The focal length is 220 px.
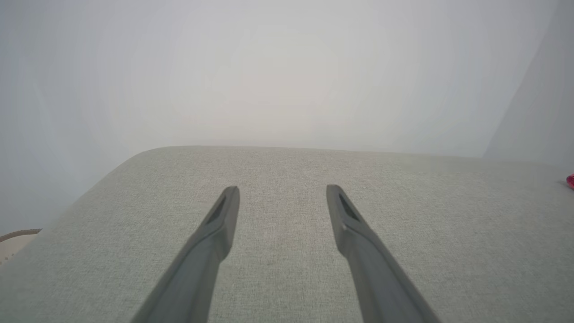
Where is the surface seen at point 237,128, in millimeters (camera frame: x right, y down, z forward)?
(-142, -77, 668)

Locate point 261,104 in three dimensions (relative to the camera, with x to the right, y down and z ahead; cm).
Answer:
(-6.6, -14.4, 63.5)

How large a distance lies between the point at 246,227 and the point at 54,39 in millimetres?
728

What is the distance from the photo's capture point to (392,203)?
12.36 inches

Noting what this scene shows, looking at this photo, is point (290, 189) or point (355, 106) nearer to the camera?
point (290, 189)

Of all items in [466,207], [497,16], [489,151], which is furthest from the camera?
[489,151]

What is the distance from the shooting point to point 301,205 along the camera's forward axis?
0.306 meters

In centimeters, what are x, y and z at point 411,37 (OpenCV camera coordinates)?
(33.0, -30.4, 55.7)

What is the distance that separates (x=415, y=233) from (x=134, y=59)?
0.726m

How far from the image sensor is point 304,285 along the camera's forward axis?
212mm

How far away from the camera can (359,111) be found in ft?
2.137

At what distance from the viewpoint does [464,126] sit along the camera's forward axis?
0.680 m

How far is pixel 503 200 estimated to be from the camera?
1.069ft

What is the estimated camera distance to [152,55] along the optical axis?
0.567 m

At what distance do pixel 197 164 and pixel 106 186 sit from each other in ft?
0.491

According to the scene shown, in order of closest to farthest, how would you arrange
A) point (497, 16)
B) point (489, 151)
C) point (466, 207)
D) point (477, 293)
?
point (477, 293)
point (466, 207)
point (497, 16)
point (489, 151)

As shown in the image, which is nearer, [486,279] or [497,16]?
[486,279]

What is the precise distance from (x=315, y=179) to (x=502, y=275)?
0.250 meters

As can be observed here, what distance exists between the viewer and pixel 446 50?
22.58 inches

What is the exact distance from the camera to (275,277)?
0.218 meters

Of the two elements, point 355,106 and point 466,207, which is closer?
point 466,207

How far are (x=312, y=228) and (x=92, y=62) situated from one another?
0.711m

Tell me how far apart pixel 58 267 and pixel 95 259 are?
1.51 inches
